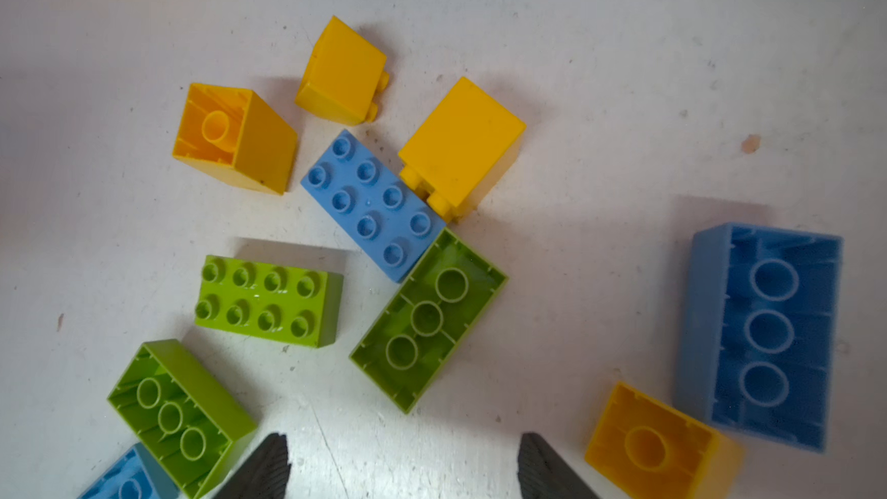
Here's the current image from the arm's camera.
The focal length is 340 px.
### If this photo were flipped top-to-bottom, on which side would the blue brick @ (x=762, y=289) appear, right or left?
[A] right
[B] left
[A] right

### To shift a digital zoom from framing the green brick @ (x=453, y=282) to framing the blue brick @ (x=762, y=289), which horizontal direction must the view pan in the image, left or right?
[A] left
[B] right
[B] right

